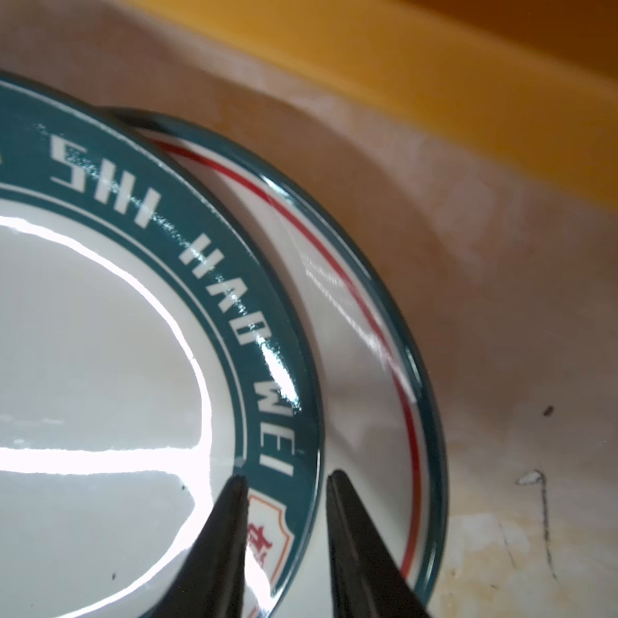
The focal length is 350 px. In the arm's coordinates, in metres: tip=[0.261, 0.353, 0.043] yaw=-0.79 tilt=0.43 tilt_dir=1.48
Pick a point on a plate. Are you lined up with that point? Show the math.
Plate: at (60, 361)
Where the gripper would land: (294, 460)
Error right in the image ≈ -0.069 m
Error up in the image ≈ 0.029 m
Image right, in the arm's axes = (cos(yaw), sin(yaw)) = (cos(-0.79), sin(-0.79)) = (0.704, -0.710)
Image up, in the arm's axes = (-sin(yaw), cos(yaw)) = (0.710, 0.704)
Move = error right × image right + error up × image up = -0.069 × (0.704, -0.710) + 0.029 × (0.710, 0.704) = (-0.028, 0.069) m
Target = tip + move = (0.261, 0.353) + (-0.028, 0.069) = (0.233, 0.422) m
Length of the move = √((-0.028)² + 0.069²) = 0.074 m
Lined up (within 0.02 m)? 0.074 ≥ 0.02, so no
